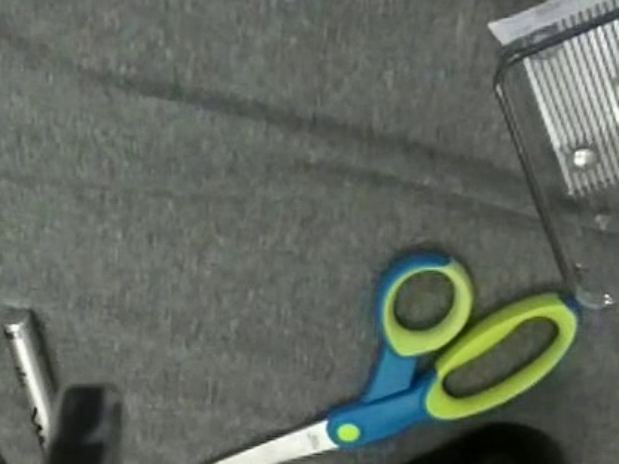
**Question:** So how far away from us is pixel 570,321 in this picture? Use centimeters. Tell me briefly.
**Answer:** The range from the camera to pixel 570,321 is 48.2 cm.

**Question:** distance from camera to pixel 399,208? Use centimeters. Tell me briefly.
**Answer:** The depth of pixel 399,208 is 47.1 cm.

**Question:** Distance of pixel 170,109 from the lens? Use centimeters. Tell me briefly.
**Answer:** The camera's distance to pixel 170,109 comes out to 45.3 cm.

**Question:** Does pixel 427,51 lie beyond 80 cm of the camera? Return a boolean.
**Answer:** false

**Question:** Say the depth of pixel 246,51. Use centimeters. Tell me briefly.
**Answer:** Pixel 246,51 sits 44.3 cm from the camera.

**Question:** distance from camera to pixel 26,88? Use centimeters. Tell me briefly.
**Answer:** By my estimate, pixel 26,88 is 44.9 cm from the camera.

